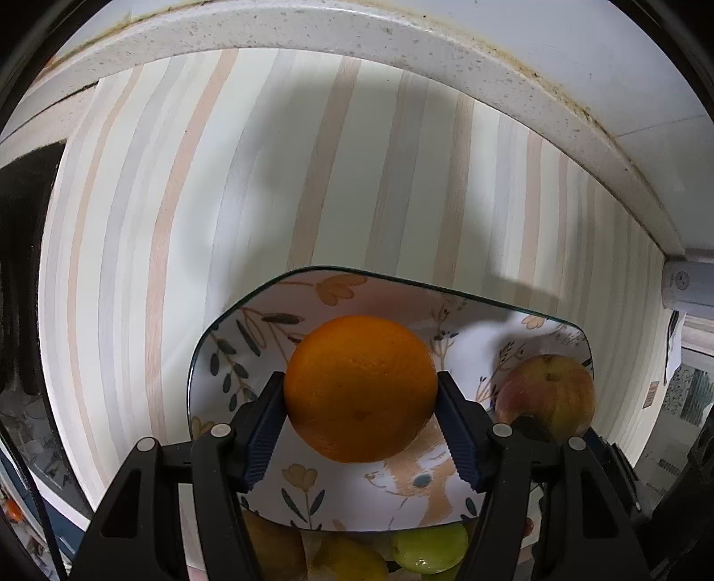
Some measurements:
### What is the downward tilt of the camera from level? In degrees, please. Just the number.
80

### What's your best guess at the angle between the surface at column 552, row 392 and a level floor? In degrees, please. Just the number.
63

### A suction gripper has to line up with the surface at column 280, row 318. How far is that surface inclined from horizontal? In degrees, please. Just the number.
35

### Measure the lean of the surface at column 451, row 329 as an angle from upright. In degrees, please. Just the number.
58

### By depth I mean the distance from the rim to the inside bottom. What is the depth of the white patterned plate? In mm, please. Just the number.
21

